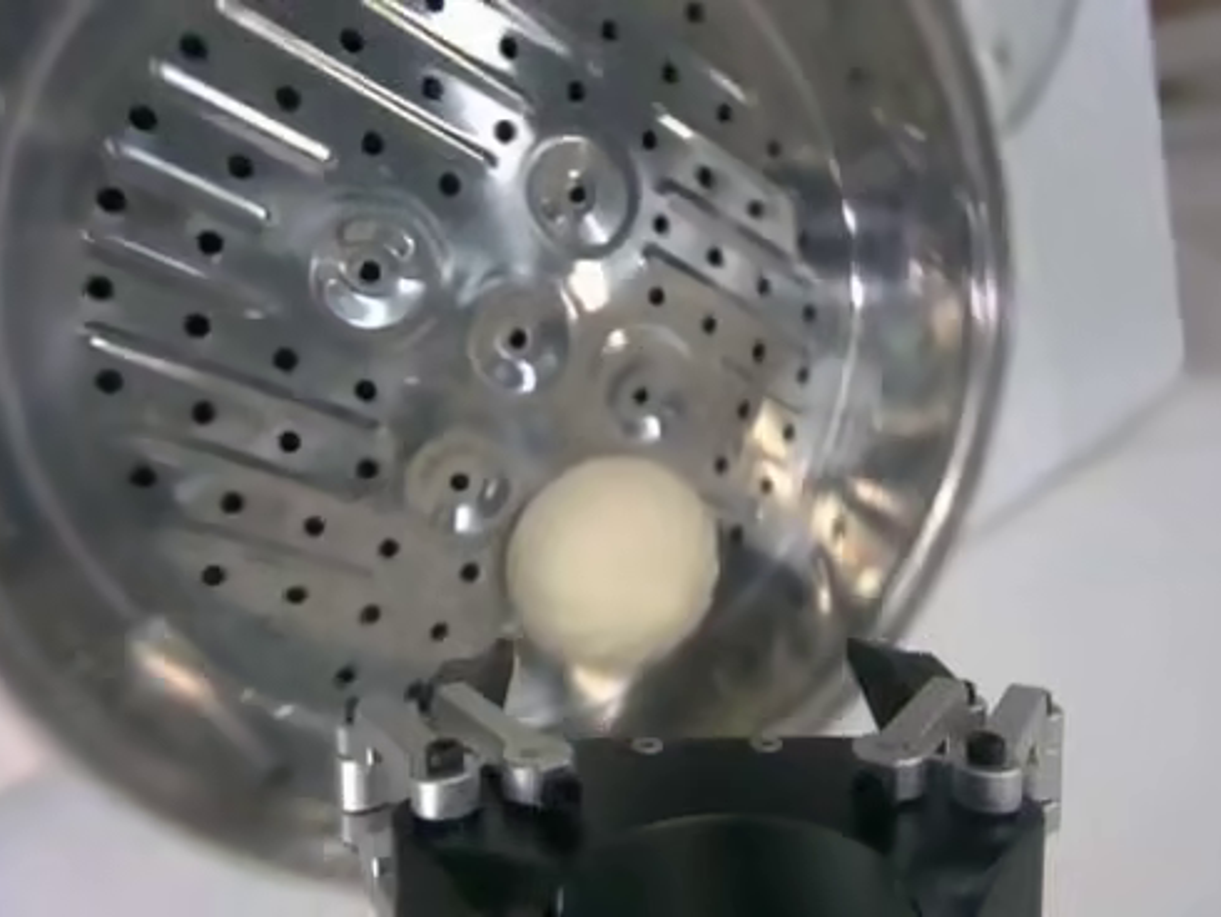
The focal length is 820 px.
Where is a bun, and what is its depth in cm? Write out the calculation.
Pixel: (614, 554)
Opposite edges: (523, 632), (700, 498)
Apparent size = sqrt((700 - 523)^2 + (632 - 498)^2) = 222 px
Physical size: about 7.8 cm
Distance = focal length * physical size / apparent size = 820 * 7.8 / 222 = 28.8 cm
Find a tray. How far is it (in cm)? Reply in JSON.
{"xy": [347, 377], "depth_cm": 25.2}
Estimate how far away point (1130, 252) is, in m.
0.624
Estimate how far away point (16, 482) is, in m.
0.204
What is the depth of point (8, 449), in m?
0.203
